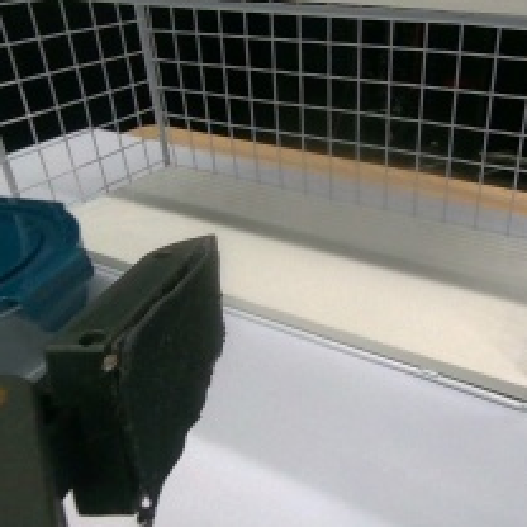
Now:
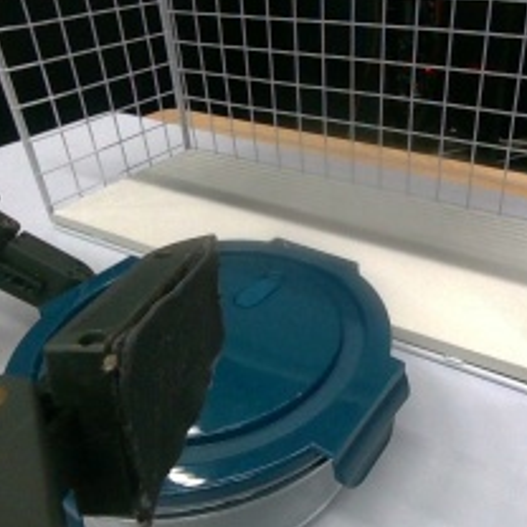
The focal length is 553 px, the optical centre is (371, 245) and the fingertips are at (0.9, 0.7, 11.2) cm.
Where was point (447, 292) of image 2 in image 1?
[422, 305]
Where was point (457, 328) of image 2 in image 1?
[432, 340]
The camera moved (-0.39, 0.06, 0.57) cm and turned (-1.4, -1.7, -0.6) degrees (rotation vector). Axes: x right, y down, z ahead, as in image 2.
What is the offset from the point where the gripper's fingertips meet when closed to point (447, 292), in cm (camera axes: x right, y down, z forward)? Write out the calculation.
Same point in image 1: (422, 305)
Lens distortion: small
Corrected for the turn = (422, 305) rotated by (1.4, 1.7, 0.6) degrees = (438, 292)
Parallax in x = 438 − 447 = -9 px, too small to triangulate
Depth ≈ 33.9 cm
Right of the camera = (x − centre x) × depth ÷ focal length = (447 − 371) × 33.9 ÷ 553 = 4.7 cm
Down from the camera = (y − centre y) × depth ÷ focal length = (292 − 245) × 33.9 ÷ 553 = 2.9 cm
From the fingertips = (right, down, depth) − fingertips = (4.7, 2.9, 33.9) − (0.9, 0.7, 11.2) = (3.8, 2.2, 22.7) cm
Is that point where the fingertips would close? no
